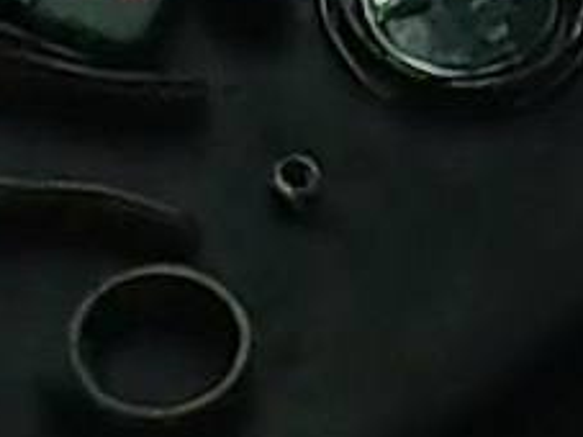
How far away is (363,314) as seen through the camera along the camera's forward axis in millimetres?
367

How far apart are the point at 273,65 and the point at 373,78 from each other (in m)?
0.03

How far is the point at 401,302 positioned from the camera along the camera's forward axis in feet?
1.22

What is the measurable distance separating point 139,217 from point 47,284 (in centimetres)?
3.1

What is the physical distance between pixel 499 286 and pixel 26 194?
12.2cm

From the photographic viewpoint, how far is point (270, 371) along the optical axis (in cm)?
35.2

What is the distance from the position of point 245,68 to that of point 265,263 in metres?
0.07

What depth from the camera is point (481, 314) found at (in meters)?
0.37

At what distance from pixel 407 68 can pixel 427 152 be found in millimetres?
27

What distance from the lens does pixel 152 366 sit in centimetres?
34.9

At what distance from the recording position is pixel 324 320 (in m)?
0.36

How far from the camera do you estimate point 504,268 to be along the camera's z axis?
379mm

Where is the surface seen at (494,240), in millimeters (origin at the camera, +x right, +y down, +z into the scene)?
(52, 6, 384)

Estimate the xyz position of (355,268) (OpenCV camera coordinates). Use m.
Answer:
(0.016, 0.013, 0.378)

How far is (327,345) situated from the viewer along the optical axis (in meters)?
0.36

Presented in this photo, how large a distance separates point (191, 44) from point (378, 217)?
77 mm

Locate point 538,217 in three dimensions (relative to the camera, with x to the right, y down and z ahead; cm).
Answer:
(6.3, 0.0, 38.9)

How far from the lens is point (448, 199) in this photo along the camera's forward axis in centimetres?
39.0
